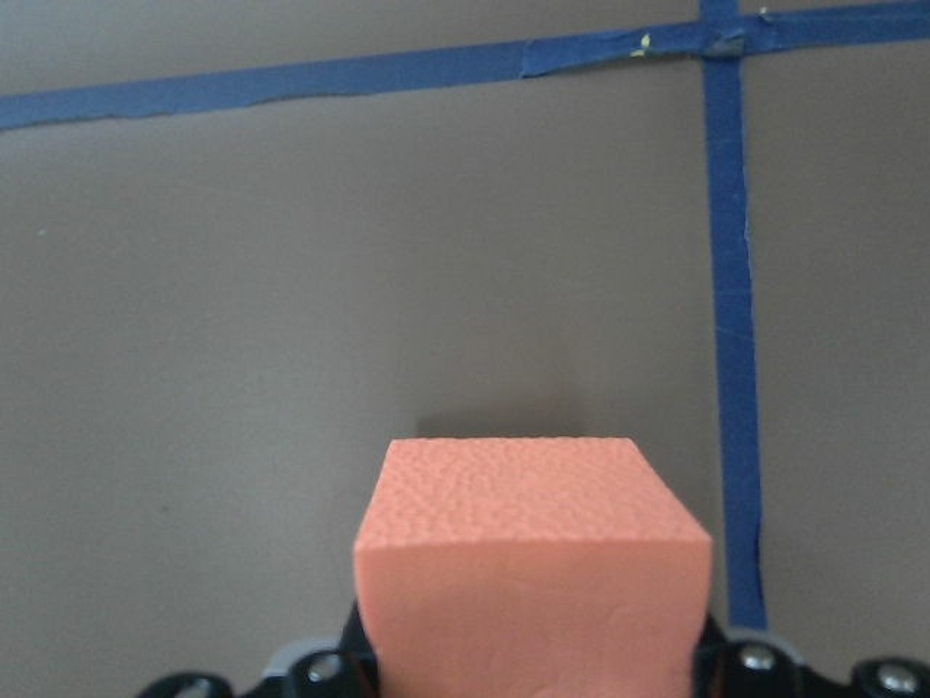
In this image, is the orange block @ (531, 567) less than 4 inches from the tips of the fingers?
Yep.
